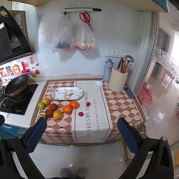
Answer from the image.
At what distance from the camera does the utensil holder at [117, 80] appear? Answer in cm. 65.9 cm or so.
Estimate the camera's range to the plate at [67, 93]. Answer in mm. About 730 mm.
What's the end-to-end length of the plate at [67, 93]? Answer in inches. Maybe 11.0 in.
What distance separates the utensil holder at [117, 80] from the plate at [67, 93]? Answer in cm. The distance is about 44.3 cm.
